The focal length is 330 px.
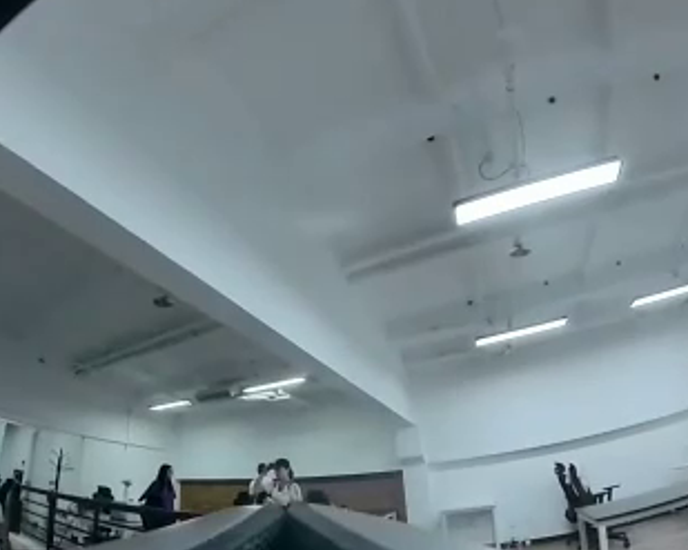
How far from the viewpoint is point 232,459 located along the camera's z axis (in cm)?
631.2

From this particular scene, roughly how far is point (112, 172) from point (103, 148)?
0.414 ft

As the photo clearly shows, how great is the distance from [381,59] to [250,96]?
3.266 feet

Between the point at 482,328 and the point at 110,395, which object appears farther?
the point at 110,395

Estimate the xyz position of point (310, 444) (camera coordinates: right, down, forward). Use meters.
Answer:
(-0.587, 3.308, 6.021)

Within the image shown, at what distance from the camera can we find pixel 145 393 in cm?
653.4

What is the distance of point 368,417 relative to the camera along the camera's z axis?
588.0cm

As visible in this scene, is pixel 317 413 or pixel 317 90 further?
pixel 317 413

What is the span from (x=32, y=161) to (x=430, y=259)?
359.3 cm

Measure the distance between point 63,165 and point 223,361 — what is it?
517.1 centimetres

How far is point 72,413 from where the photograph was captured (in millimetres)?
5057

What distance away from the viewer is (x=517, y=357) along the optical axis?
528.0cm

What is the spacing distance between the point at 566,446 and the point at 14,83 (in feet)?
22.27

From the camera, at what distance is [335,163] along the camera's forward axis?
300.4 cm

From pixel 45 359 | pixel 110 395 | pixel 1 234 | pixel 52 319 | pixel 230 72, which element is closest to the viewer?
pixel 230 72

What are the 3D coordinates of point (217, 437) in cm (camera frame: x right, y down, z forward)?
(-286.3, 369.6, 670.0)

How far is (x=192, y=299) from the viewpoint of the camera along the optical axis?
5.470 feet

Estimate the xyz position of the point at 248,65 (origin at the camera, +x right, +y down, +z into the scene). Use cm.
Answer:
(-63.0, -153.8, 225.2)

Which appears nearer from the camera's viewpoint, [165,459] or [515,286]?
[515,286]

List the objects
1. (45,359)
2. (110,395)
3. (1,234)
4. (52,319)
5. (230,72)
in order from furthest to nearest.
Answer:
(110,395)
(45,359)
(52,319)
(1,234)
(230,72)

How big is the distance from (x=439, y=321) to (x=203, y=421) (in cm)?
584.8

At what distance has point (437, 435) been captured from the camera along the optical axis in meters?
5.24

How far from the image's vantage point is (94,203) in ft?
3.55
